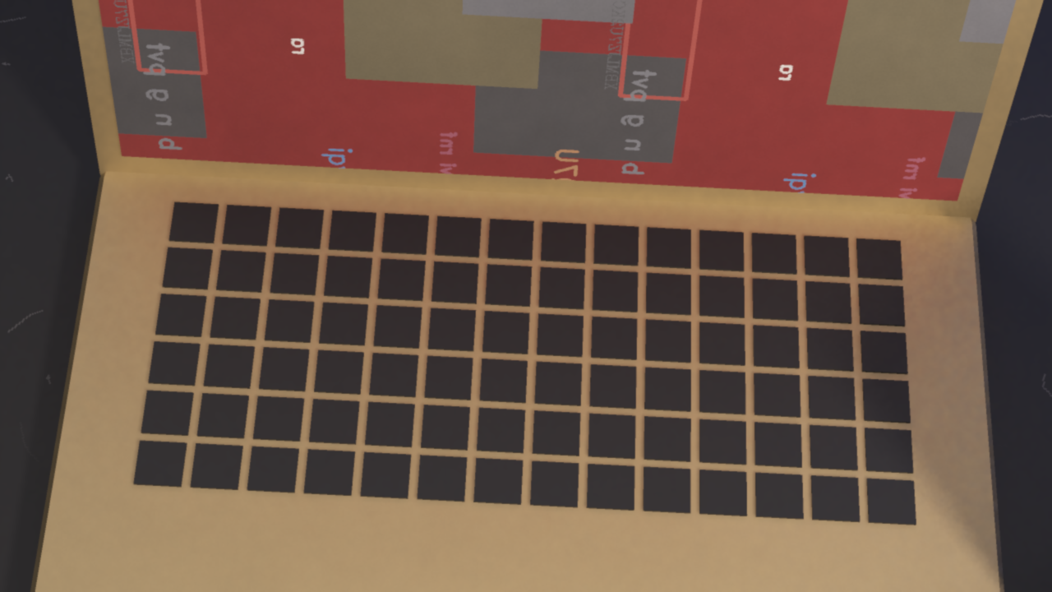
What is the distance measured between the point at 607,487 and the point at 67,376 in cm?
19.0

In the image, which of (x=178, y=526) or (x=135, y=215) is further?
(x=135, y=215)

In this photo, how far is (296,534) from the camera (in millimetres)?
686

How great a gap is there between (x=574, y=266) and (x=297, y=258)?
9.9 cm

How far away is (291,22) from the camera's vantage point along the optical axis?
695mm

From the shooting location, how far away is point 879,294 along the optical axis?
0.738 m

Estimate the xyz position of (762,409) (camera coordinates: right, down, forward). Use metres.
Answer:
(0.082, 0.039, 0.714)

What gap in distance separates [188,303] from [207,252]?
0.022m

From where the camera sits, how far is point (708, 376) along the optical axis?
28.32 inches

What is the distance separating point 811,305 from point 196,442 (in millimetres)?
221

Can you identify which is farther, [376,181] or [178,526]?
[376,181]

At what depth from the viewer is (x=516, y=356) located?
2.368ft

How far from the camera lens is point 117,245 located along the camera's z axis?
73.8 cm

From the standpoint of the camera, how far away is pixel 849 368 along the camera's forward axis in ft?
2.372

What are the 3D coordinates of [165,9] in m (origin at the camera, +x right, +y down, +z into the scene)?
(-0.121, -0.096, 0.692)

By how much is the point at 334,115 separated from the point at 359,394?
9.9cm

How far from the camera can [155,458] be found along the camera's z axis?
697 millimetres

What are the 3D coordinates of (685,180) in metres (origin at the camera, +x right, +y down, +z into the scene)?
(0.058, -0.042, 0.746)

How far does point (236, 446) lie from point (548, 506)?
10.8 centimetres

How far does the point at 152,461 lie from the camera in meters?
0.696
